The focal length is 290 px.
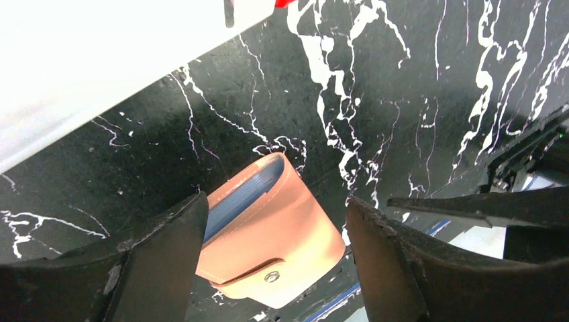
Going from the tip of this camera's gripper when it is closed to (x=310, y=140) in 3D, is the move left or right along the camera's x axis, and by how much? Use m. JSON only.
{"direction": "right", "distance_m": 0.021}

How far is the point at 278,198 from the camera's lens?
0.154 metres

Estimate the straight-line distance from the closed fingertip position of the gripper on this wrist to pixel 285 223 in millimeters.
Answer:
23

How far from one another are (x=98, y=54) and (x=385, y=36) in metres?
0.142

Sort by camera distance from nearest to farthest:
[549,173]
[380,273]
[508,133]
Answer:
[380,273] → [508,133] → [549,173]

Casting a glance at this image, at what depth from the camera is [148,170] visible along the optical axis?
132 millimetres

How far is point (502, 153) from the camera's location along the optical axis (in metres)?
0.321

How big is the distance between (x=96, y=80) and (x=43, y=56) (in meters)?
0.012

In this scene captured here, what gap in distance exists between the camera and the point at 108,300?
0.064m

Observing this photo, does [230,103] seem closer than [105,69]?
No

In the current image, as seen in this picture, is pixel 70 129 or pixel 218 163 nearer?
pixel 70 129

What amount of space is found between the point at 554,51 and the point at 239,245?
1.067ft

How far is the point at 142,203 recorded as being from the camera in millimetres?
139

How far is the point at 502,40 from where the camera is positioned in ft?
0.701

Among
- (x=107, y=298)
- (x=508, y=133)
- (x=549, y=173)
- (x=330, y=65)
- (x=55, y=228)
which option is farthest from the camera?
(x=549, y=173)

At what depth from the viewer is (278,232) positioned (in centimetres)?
16.5

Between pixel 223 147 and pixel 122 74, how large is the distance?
72 millimetres

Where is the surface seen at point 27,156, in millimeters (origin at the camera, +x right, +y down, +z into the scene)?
(-69, -2, 78)

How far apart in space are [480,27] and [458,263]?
0.659 ft

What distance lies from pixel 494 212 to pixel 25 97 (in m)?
0.194

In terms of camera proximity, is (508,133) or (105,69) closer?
(105,69)

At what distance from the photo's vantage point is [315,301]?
0.281 metres

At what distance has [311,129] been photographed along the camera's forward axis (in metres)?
0.167

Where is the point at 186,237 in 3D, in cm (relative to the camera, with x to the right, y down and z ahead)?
(-3.7, 2.9, 11.5)

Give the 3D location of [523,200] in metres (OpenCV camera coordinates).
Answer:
(0.121, 0.018, 0.142)

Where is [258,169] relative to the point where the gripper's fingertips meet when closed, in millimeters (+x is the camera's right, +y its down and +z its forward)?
(-9, -15, 6)

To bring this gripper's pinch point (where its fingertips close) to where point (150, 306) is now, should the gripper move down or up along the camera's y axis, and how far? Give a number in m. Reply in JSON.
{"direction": "down", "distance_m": 0.024}
